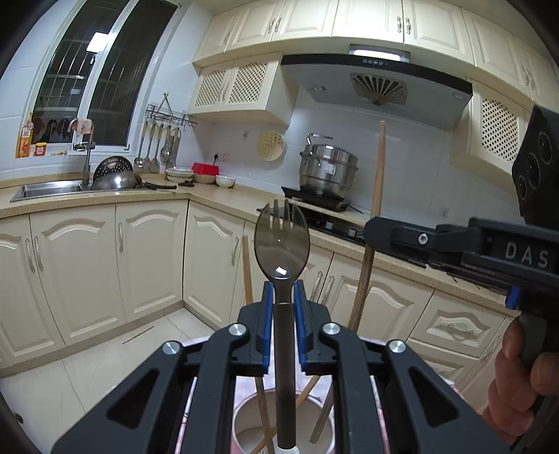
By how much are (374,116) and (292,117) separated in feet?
1.830

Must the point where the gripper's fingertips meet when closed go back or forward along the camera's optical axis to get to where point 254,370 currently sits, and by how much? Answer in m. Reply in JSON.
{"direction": "back", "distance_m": 0.067}

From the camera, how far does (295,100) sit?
50.95 inches

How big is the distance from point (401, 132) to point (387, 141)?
0.111 m

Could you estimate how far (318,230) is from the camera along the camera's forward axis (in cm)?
84.4

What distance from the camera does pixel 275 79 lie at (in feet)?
3.430

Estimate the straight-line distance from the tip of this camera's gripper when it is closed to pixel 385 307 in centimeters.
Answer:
71.6

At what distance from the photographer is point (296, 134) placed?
135.3cm

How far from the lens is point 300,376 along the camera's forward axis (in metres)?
0.259

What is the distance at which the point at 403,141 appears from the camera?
3.439 ft

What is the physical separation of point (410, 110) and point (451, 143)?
12.65 inches

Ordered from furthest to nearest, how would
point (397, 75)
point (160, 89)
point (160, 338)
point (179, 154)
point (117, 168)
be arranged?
point (179, 154) > point (160, 89) > point (160, 338) > point (117, 168) > point (397, 75)

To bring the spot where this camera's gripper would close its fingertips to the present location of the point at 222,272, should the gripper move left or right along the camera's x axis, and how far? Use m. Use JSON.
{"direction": "left", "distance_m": 0.299}

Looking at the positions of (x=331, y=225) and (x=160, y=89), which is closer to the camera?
(x=331, y=225)

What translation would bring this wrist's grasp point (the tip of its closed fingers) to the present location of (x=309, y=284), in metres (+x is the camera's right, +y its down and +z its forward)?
(0.108, 0.164, 0.694)

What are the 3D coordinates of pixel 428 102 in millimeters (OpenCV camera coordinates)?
(719, -641, 720)

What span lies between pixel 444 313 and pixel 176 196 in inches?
51.94

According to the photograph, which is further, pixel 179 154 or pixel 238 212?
pixel 179 154

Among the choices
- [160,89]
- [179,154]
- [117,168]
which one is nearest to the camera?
[117,168]

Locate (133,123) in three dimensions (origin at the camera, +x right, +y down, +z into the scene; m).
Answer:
(-1.046, -0.783, 1.103)

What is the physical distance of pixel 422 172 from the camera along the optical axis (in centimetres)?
102.5

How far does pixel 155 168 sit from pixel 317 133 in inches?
46.49

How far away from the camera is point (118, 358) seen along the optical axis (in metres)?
0.717

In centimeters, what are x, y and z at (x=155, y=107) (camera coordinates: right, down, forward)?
(-90.1, -90.3, 114.2)

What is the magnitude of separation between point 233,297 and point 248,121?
1203 mm

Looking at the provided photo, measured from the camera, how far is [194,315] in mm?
1269

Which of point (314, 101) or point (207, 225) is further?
point (314, 101)
